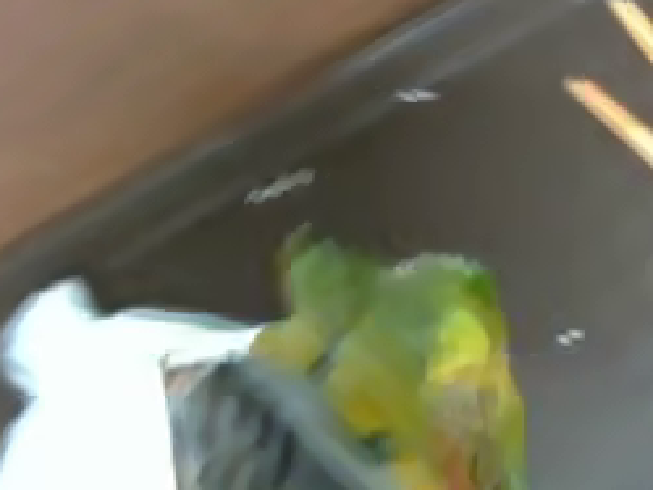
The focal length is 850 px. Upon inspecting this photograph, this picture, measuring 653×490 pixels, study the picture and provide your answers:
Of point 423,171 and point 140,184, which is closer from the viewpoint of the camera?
point 423,171

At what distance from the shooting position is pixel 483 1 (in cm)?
28.0

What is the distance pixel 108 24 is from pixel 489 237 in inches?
6.05

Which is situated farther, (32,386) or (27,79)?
(27,79)

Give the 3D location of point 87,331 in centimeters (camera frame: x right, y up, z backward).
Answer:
(-6.9, -2.6, -26.7)

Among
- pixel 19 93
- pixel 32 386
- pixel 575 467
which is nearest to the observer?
pixel 575 467

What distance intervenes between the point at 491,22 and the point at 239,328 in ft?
0.42

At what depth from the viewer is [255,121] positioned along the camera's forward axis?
290mm

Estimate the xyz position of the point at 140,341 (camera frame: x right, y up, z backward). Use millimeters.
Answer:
(-54, -29, -265)

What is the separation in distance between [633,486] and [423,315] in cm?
17.1

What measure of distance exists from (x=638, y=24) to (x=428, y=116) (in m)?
0.07

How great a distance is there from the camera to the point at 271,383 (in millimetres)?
99

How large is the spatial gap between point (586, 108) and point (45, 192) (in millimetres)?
181

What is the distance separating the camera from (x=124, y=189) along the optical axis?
0.970ft

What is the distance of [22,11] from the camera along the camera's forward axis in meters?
0.32

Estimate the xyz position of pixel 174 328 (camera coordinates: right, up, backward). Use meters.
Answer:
(-0.045, -0.026, -0.269)

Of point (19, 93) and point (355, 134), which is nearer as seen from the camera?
point (355, 134)

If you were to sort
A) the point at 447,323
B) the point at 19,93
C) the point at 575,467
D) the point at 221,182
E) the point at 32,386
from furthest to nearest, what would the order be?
the point at 19,93, the point at 221,182, the point at 32,386, the point at 575,467, the point at 447,323

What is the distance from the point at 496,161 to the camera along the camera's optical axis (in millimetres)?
266

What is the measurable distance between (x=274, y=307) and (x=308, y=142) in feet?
0.18

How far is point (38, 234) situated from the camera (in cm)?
30.0

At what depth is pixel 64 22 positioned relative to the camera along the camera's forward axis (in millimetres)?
318

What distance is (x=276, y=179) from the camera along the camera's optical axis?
0.28 meters
